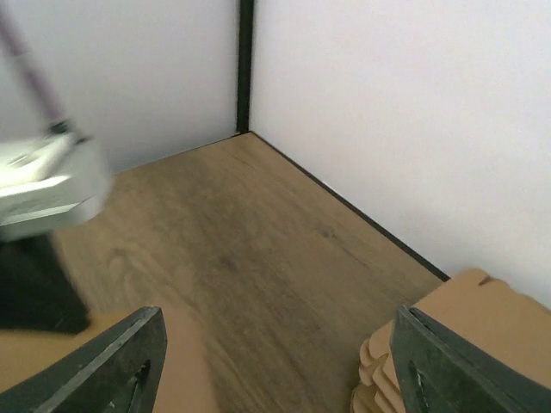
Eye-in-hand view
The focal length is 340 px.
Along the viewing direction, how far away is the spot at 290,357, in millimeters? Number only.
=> 450
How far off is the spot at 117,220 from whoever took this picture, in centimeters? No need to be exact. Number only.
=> 61
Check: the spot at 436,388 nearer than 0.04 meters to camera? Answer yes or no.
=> no
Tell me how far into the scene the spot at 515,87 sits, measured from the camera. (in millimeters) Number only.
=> 407
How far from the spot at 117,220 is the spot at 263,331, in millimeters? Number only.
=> 336
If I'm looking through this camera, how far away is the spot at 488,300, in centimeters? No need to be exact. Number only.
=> 48
